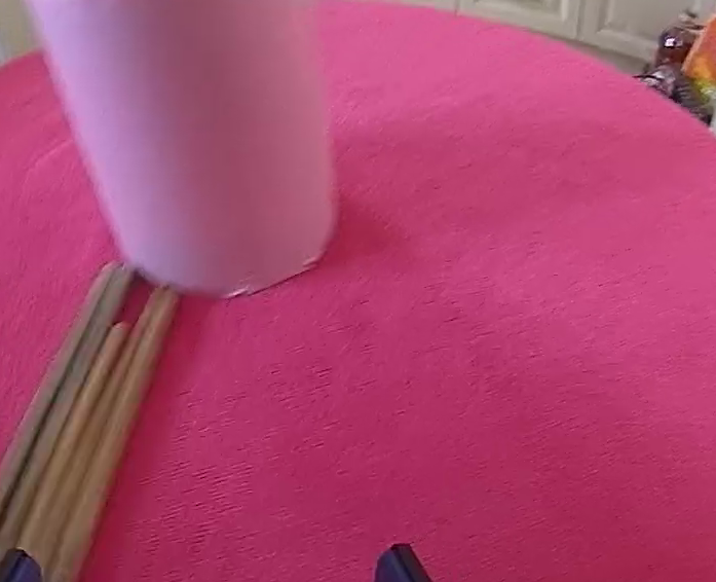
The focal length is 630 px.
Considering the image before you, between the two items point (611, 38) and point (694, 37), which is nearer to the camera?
point (694, 37)

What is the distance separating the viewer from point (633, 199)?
9.68 inches

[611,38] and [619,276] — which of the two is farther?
[611,38]

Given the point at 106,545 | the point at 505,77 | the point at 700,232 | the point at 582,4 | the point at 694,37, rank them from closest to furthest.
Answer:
the point at 106,545, the point at 700,232, the point at 505,77, the point at 694,37, the point at 582,4

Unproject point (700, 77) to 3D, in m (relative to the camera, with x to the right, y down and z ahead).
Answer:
(0.860, -0.542, 1.332)

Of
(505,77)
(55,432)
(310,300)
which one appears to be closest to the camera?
(55,432)

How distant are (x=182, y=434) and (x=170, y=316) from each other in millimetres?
45

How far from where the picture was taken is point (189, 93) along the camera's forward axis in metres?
0.153

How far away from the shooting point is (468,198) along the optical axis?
24.2 centimetres

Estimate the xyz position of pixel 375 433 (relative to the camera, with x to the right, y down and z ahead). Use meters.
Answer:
(0.005, 0.038, 0.170)

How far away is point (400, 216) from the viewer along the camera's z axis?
0.766ft

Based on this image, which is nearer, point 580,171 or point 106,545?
point 106,545

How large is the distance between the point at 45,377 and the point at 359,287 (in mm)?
105

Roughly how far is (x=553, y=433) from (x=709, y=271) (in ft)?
0.350

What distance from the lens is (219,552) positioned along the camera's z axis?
14.4 cm

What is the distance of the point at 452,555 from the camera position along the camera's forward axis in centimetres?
14.5

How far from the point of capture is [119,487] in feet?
0.511

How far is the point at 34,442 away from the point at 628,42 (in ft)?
6.875

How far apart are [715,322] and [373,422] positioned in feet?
0.432

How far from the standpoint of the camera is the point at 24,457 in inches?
6.19

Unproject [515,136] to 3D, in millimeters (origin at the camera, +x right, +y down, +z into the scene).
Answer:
(72, -70, 275)

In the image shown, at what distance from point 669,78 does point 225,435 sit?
4.917 feet

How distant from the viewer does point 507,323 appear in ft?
0.649
